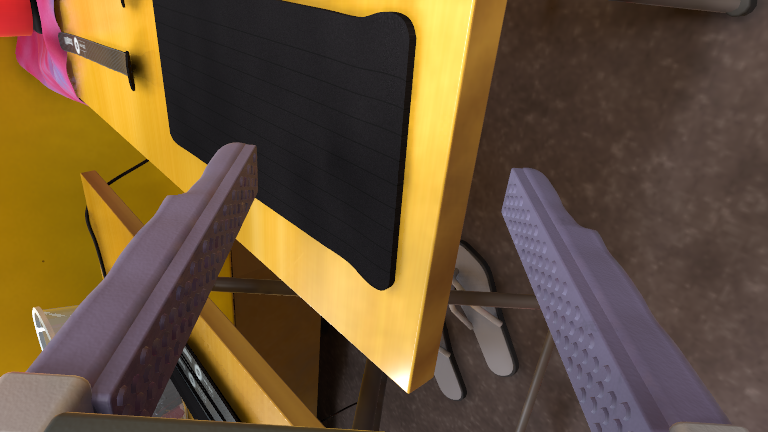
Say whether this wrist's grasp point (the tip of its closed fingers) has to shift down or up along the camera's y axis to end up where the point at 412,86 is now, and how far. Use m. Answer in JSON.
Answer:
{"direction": "up", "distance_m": 0.029}

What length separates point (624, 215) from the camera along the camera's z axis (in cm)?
66.2

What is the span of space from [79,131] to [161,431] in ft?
2.28

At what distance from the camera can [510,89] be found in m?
0.74

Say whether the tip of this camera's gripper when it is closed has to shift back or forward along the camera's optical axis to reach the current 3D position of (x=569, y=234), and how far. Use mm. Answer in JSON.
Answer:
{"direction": "back", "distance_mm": 40}

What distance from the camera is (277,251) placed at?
0.27m

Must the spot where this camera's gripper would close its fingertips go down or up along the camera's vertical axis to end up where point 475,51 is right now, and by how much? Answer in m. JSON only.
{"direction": "up", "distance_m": 0.035}

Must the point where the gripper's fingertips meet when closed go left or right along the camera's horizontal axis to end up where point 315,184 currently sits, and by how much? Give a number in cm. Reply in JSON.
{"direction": "left", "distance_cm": 2.9}

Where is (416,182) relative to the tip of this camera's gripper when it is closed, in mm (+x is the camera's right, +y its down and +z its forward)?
(11, 1, 7)

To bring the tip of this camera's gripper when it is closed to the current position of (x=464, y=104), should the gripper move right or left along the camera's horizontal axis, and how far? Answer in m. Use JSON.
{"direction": "right", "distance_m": 0.025}

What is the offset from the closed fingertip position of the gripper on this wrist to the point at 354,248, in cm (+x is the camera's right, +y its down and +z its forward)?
(-1.2, 2.5, 4.0)

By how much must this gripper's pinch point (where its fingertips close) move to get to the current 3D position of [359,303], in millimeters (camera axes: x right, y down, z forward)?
(-10, 50, 54)

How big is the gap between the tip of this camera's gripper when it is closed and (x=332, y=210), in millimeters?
50

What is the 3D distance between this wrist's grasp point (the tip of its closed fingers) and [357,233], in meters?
0.04

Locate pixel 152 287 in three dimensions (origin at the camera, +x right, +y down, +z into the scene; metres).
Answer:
(-0.043, 0.013, 0.096)

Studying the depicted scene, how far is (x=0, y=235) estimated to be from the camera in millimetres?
631

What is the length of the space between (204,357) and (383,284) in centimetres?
27.3

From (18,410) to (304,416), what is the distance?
0.901 ft

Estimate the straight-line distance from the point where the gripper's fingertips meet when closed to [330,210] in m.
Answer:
0.05

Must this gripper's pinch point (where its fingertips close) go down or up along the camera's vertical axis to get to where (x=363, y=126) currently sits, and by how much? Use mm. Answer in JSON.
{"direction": "up", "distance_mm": 20}
